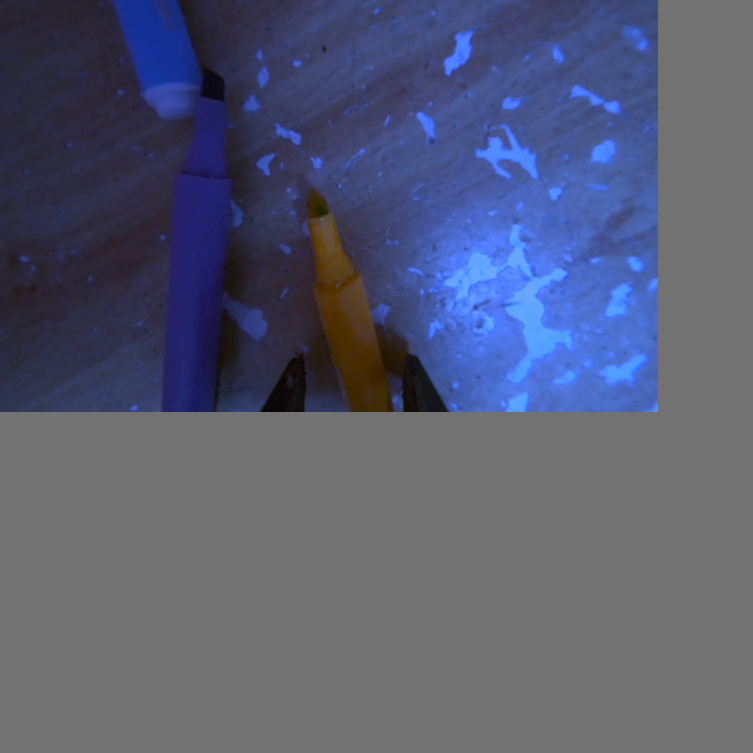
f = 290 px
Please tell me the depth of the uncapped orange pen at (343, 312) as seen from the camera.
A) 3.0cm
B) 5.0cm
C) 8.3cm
C

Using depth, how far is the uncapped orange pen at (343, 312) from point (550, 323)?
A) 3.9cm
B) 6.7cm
B

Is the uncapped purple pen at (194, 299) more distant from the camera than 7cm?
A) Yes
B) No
A

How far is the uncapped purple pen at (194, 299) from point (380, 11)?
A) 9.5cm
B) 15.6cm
A

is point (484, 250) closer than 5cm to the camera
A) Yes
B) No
B

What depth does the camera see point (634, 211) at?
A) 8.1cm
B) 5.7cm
A

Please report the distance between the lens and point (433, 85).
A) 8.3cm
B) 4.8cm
A

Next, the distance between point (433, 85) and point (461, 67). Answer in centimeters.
0.9cm

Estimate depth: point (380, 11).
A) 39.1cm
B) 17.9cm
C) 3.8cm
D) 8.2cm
D

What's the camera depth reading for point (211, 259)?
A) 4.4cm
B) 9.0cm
B

